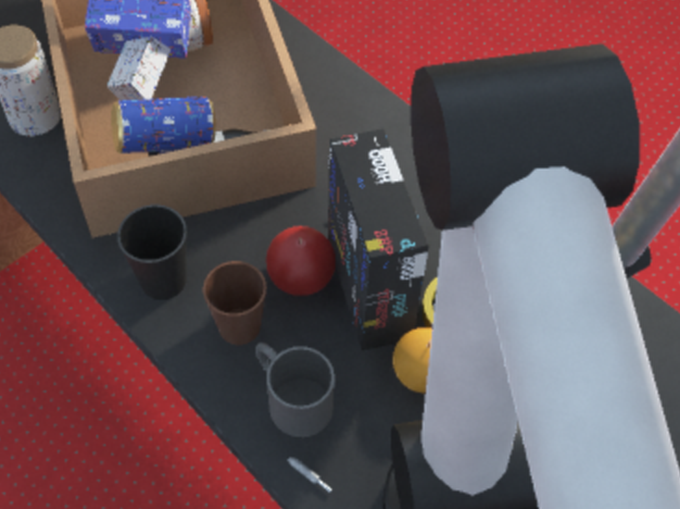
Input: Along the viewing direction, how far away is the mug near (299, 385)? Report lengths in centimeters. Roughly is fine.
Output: 114 cm
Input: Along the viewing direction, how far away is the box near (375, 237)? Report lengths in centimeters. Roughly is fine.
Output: 101 cm
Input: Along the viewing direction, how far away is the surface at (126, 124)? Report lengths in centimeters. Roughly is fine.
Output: 117 cm
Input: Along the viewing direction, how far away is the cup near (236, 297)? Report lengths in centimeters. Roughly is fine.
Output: 118 cm
